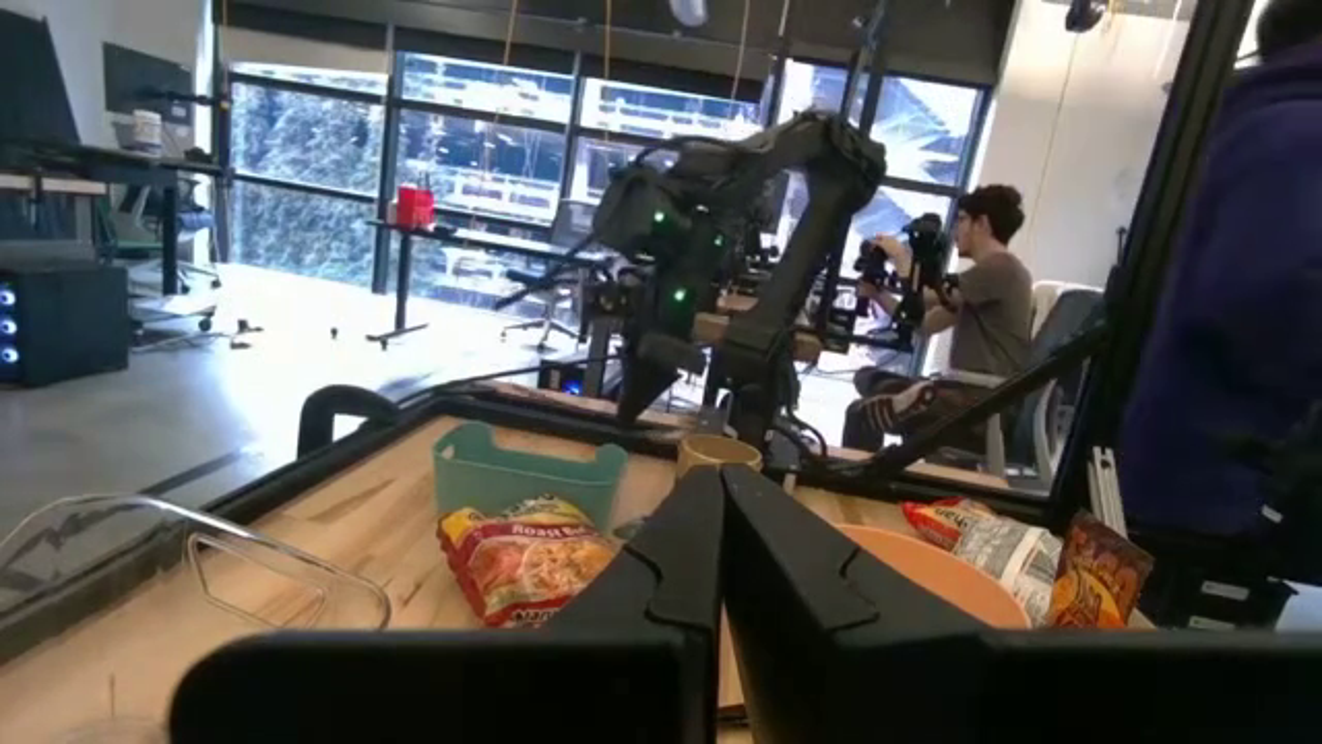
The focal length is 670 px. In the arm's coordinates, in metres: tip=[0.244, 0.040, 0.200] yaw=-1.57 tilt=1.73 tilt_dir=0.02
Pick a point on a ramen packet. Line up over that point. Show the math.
Ramen packet: pixel (529, 554)
Spot straight below the gripper: below the image
Offset right in the image ≈ -0.071 m
Offset up in the image ≈ 0.289 m
Image right, in the arm's axes = (cos(yaw), sin(yaw)) = (cos(-1.57), sin(-1.57)) = (0.001, -1.000)
Image up, in the arm's axes = (-sin(yaw), cos(yaw)) = (1.000, 0.001)
Move = offset right · image right + offset up · image up = -0.071 · (0.001, -1.000) + 0.289 · (1.000, 0.001) = (0.289, 0.071) m
New position = tip + move = (0.244, 0.040) + (0.289, 0.071) = (0.533, 0.111) m
Distance to move = √(0.289² + 0.071²) = 0.298 m
Lined up to begin with (within 0.02 m)? 0.298 ≥ 0.02, so no
